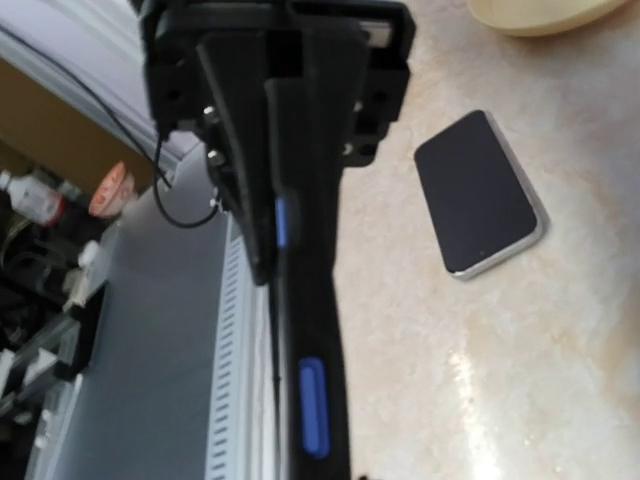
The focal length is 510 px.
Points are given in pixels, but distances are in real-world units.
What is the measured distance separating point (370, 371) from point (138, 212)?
2.162ft

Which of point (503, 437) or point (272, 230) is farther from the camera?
point (503, 437)

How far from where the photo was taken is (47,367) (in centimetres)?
75.4

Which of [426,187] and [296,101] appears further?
[426,187]

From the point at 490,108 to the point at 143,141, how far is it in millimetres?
607

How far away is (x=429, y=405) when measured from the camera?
304 millimetres

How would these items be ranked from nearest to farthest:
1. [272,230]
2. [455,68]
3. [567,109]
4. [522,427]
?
[272,230]
[522,427]
[567,109]
[455,68]

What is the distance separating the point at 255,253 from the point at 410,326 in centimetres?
23.1

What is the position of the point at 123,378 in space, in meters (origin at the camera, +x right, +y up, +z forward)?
(-0.240, -0.173, 0.605)

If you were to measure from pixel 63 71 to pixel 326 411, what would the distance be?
0.789 meters

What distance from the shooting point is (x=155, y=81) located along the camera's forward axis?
18.2 cm

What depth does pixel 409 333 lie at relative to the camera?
0.345 metres

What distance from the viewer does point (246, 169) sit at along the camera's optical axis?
5.65 inches

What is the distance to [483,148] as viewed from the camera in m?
0.372

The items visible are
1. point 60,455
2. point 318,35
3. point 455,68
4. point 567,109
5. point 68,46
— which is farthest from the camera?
point 68,46

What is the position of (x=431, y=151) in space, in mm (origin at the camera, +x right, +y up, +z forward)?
(96, 73, 412)

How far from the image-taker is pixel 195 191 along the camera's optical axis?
74.1 centimetres

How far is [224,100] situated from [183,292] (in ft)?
1.592

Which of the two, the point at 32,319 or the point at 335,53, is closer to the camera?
the point at 335,53

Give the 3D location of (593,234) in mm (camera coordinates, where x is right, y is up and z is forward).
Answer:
(167, 4, 283)

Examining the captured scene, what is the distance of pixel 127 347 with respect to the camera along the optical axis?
25.27 inches

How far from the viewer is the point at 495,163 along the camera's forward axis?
355 millimetres
